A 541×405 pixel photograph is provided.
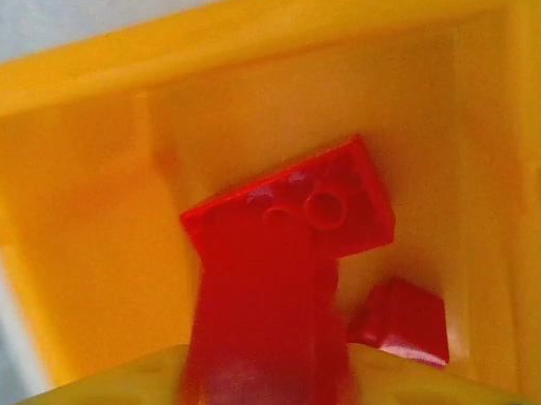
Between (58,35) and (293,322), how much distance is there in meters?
0.15

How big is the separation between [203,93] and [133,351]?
3.49 inches

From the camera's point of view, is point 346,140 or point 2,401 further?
point 2,401

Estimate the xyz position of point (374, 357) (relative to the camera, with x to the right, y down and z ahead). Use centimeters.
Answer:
(2.0, 3.1, 8.1)

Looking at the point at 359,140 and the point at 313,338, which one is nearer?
the point at 313,338

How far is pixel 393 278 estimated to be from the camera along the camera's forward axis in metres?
0.14

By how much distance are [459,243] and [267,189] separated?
0.219ft

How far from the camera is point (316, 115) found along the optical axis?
13.7 cm

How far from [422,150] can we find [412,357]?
63 mm

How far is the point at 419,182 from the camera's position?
0.445ft

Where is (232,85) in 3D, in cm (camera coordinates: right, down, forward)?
(-1.3, -4.0, 14.2)

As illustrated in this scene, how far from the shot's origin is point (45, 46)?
6.46 inches

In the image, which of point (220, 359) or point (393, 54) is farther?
point (393, 54)

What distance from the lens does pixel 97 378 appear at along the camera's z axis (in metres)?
0.07

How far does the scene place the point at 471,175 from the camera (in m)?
0.13

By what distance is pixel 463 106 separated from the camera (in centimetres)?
12.0

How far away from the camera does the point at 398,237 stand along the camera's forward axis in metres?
0.14

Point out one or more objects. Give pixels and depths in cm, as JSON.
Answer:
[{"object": "red studded plastic brick", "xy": [296, 203], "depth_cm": 11.9}]
